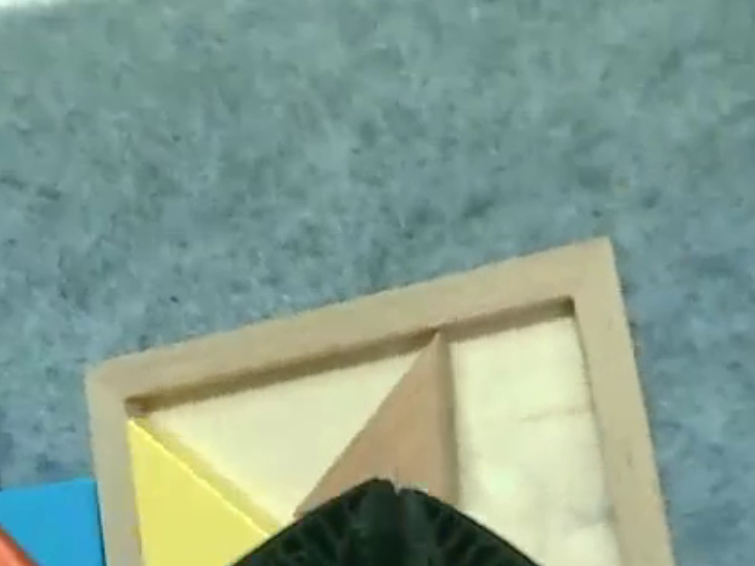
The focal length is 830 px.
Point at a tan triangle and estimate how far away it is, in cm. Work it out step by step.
Position in the image: (414, 430)
Opposite edges: (366, 423), (456, 494)
Apparent span = √((456 - 366)² + (494 - 423)²) = 115 px
Actual span ≈ 2.4 cm
Depth = focal length × actual span / apparent span = 830 × 2.4 / 115 = 17.3 cm
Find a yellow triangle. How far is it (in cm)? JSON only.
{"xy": [197, 524], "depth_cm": 17.7}
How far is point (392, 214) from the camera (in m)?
0.183
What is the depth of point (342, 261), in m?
0.185
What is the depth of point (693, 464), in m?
0.161
